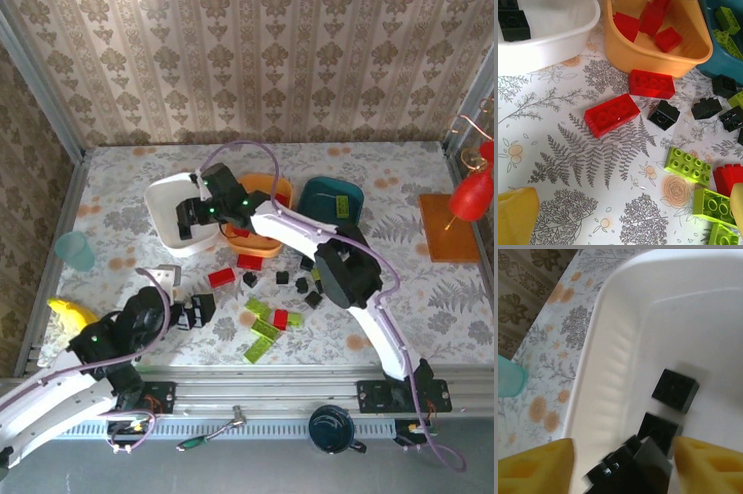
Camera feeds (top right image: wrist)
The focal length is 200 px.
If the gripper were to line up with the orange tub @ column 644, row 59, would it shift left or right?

right

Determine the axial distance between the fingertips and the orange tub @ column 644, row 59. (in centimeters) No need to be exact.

20 centimeters

